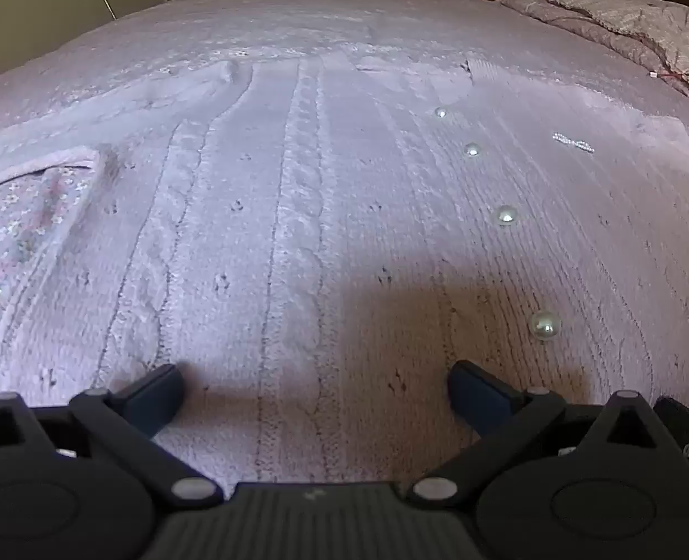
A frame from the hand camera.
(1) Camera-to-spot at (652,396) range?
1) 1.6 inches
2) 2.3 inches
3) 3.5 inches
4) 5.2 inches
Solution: 4
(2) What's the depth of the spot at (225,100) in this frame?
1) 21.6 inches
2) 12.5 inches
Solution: 2
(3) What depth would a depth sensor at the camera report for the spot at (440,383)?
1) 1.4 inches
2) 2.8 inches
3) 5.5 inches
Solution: 3
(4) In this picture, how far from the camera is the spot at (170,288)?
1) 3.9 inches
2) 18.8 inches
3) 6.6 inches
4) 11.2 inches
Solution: 3
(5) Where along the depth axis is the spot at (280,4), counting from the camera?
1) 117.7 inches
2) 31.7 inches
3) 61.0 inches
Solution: 2
